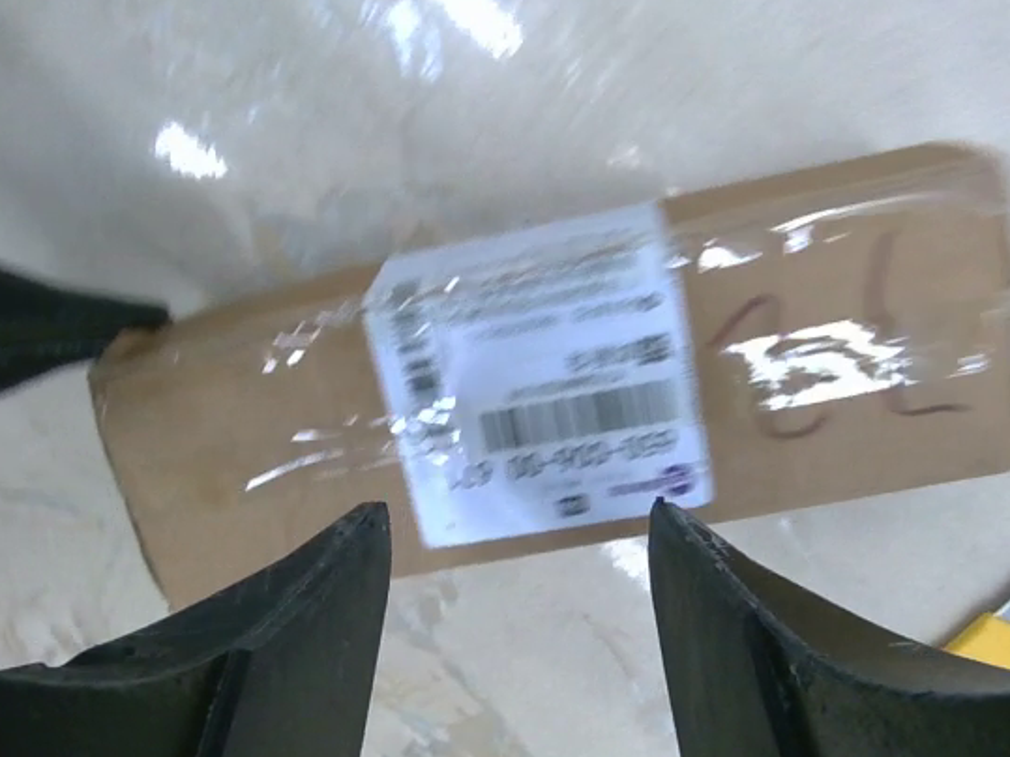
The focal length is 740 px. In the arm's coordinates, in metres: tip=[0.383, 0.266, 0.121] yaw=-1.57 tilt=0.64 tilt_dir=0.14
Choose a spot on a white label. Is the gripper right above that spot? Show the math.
White label: at (534, 360)
Where the gripper would land: (533, 462)
Error right in the picture: about 0.000 m
Error up in the picture: about 0.026 m
Picture right, in the arm's axes = (cos(yaw), sin(yaw)) = (cos(-1.57), sin(-1.57)) = (0.001, -1.000)
Picture up, in the arm's axes = (-sin(yaw), cos(yaw)) = (1.000, 0.001)
Move = error right * picture right + error up * picture up = 0.000 * (0.001, -1.000) + 0.026 * (1.000, 0.001) = (0.026, 0.000) m
Goal = tip + move = (0.383, 0.266) + (0.026, 0.000) = (0.409, 0.266) m
Distance to move = sqrt(0.026^2 + 0.000^2) = 0.026 m
Lined up (within 0.02 m)? 0.026 >= 0.02, so no
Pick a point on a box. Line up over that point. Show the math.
Box: at (851, 287)
Where the gripper would land: (533, 462)
Error right in the picture: about 0.073 m
Error up in the picture: about 0.044 m
Picture right, in the arm's axes = (cos(yaw), sin(yaw)) = (cos(-1.57), sin(-1.57)) = (0.001, -1.000)
Picture up, in the arm's axes = (-sin(yaw), cos(yaw)) = (1.000, 0.001)
Move = error right * picture right + error up * picture up = 0.073 * (0.001, -1.000) + 0.044 * (1.000, 0.001) = (0.044, -0.073) m
Goal = tip + move = (0.383, 0.266) + (0.044, -0.073) = (0.427, 0.193) m
Distance to move = sqrt(0.044^2 + (-0.073)^2) = 0.085 m
Lined up before moving (within 0.02 m)? 0.085 >= 0.02, so no
